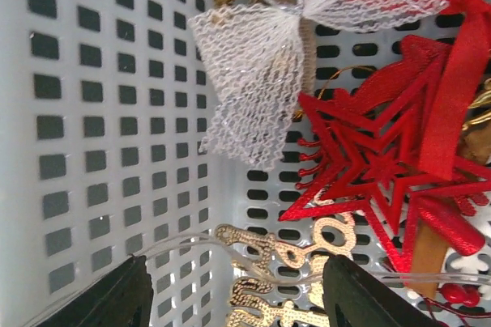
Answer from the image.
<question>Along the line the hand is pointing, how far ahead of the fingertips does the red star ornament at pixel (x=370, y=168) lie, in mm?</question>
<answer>48mm.</answer>
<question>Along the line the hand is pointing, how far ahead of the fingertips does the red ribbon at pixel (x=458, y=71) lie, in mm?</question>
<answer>53mm.</answer>
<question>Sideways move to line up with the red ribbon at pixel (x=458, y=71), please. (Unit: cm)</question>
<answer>Right by 8.4cm.</answer>
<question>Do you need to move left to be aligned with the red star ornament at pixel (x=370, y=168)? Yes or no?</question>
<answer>No.</answer>
